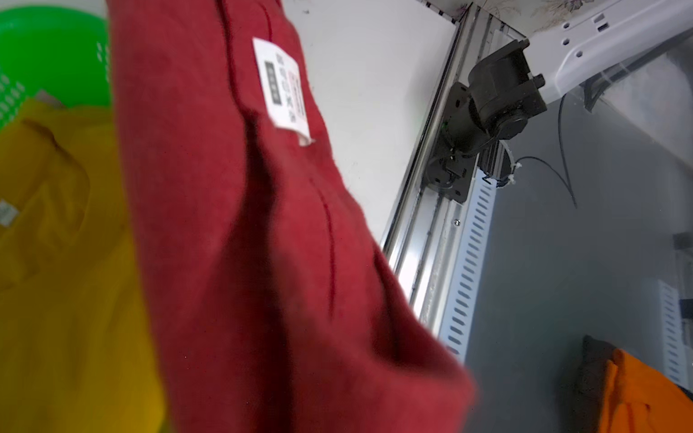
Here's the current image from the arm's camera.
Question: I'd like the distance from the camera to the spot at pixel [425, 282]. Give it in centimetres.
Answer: Close to 39.5 cm.

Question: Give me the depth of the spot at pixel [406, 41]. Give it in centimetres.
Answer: I'd say 50.7 cm.

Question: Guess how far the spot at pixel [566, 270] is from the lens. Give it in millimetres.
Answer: Roughly 471 mm.

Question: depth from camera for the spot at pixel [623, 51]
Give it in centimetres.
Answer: 28.4 cm.

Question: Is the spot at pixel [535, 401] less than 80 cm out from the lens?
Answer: Yes

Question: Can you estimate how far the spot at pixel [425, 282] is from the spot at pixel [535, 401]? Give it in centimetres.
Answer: approx 19.2 cm

